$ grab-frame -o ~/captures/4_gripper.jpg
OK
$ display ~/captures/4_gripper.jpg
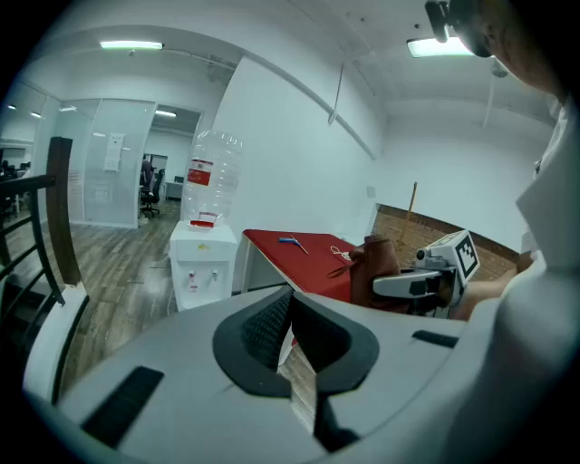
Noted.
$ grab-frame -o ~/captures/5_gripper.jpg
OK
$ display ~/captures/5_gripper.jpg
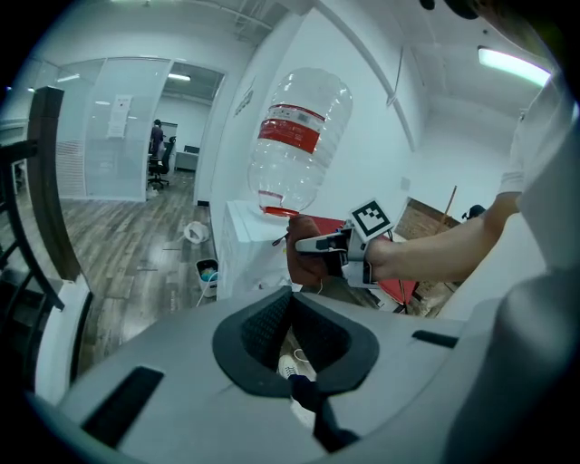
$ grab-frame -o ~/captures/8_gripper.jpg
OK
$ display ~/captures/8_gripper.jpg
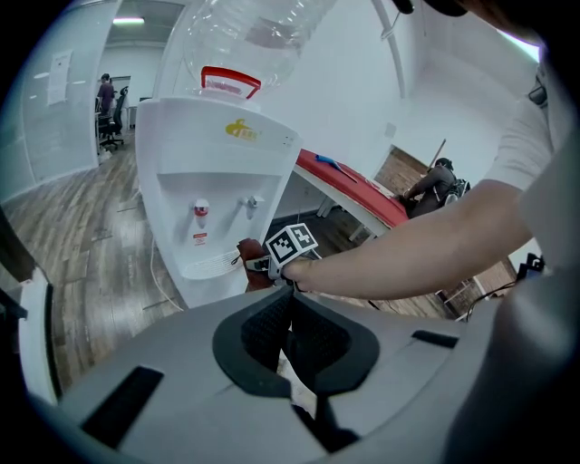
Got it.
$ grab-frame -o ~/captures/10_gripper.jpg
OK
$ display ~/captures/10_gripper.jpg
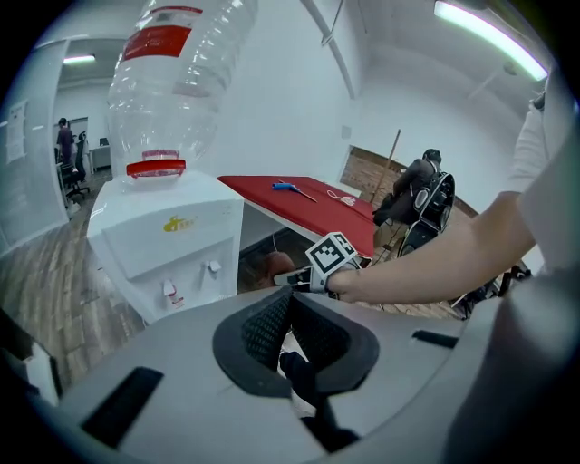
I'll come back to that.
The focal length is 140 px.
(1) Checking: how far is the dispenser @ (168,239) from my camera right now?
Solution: Its depth is about 178 millimetres.
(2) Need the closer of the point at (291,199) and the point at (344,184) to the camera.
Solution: It's the point at (291,199).
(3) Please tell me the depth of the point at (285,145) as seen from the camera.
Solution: Depth: 986 millimetres.
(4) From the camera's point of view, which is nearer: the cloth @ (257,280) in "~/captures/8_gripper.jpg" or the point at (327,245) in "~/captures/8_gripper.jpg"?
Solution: The cloth @ (257,280) in "~/captures/8_gripper.jpg".
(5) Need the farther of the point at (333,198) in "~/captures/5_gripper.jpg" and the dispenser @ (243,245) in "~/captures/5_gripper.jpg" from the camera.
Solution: the point at (333,198) in "~/captures/5_gripper.jpg"
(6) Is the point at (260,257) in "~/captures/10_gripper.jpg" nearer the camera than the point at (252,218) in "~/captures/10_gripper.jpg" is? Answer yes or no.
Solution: no
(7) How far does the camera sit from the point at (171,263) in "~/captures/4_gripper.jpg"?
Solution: The point at (171,263) in "~/captures/4_gripper.jpg" sits about 466 millimetres away.
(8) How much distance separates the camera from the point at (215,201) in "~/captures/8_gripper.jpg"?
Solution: That's 256 millimetres.
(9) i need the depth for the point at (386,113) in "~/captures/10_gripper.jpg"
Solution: The camera is 1412 millimetres from the point at (386,113) in "~/captures/10_gripper.jpg".
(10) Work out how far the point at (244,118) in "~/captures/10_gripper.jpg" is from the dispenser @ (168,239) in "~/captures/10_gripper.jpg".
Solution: Estimated: 739 millimetres.
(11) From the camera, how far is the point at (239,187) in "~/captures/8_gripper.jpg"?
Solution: I'd estimate 270 millimetres.
